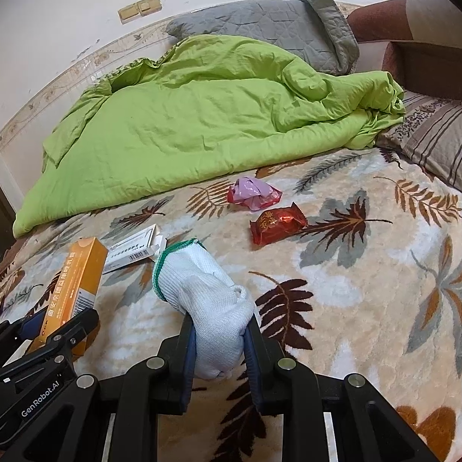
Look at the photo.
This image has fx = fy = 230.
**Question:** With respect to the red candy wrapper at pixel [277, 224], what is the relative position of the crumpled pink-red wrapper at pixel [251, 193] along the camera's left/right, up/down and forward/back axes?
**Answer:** left: 25 mm; up: 49 mm; forward: 41 mm

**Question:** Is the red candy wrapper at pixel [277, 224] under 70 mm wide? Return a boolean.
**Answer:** true

